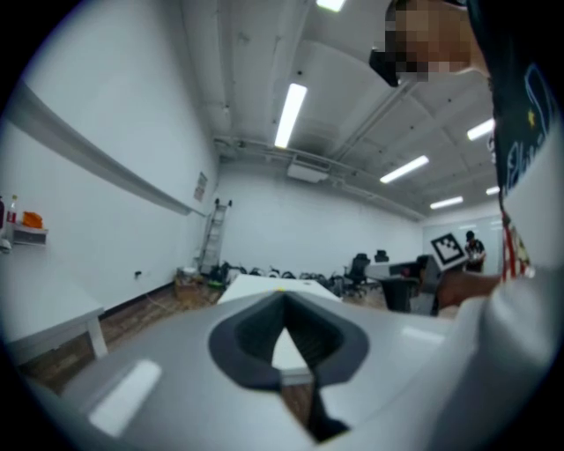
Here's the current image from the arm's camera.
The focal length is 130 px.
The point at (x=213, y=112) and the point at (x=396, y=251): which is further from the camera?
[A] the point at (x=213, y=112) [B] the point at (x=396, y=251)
[B] the point at (x=396, y=251)
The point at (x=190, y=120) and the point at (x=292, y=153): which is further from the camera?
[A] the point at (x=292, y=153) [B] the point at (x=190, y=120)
[A] the point at (x=292, y=153)
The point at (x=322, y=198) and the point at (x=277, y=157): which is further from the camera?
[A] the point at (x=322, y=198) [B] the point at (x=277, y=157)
[A] the point at (x=322, y=198)
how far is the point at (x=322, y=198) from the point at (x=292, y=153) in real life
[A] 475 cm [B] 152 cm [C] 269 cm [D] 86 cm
[B] 152 cm
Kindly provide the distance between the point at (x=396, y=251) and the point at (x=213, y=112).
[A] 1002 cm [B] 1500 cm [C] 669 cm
[C] 669 cm
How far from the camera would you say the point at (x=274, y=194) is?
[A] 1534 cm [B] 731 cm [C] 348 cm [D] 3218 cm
[C] 348 cm
